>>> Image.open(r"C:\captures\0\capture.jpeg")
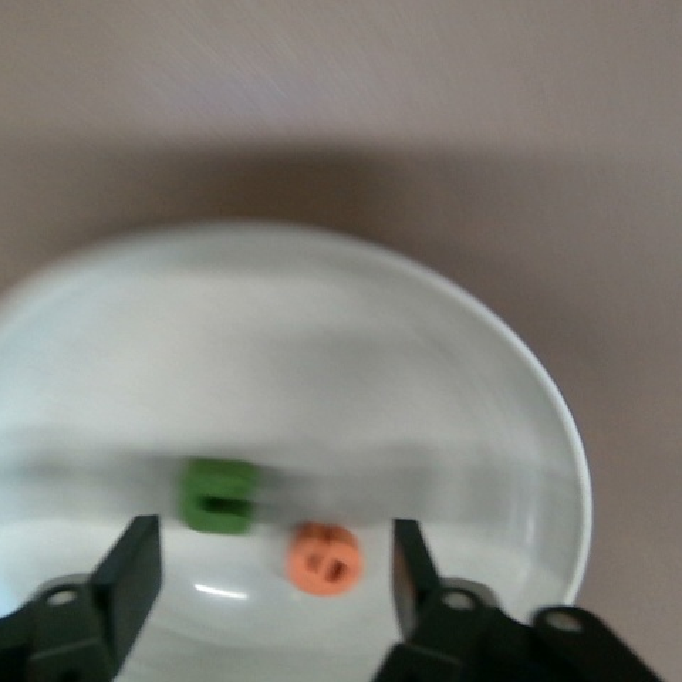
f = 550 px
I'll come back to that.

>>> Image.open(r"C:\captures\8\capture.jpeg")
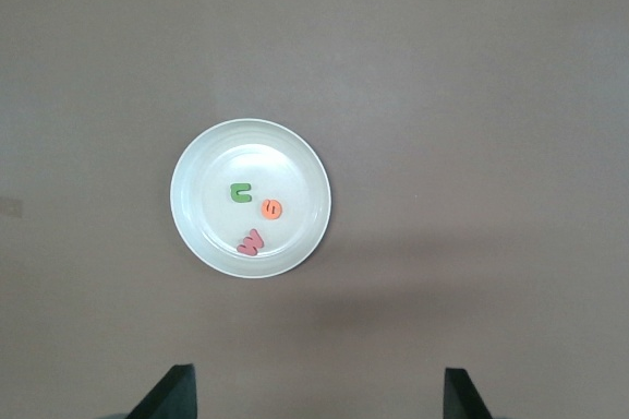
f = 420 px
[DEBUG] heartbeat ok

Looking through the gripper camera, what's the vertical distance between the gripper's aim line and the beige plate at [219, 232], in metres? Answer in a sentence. Offset is 0.003m up.
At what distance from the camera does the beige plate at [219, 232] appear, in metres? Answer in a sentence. I'd say 0.544m.
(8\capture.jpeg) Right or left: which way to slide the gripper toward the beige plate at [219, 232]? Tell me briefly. Easy: left.
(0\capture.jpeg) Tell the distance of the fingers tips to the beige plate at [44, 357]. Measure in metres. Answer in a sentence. I estimate 0.086m.
